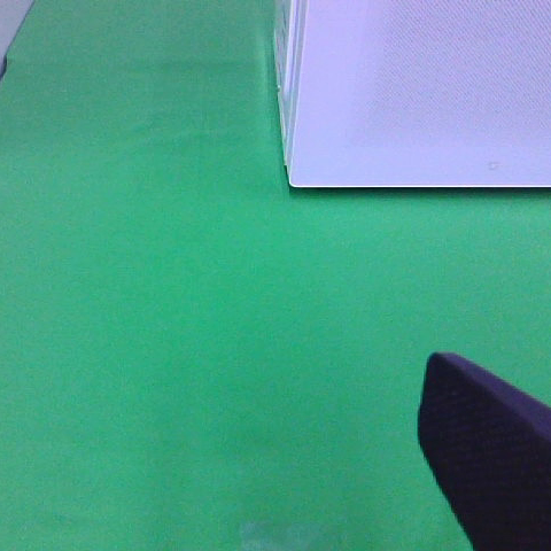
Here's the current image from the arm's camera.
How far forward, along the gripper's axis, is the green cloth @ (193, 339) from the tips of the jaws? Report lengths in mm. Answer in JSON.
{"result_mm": 285}
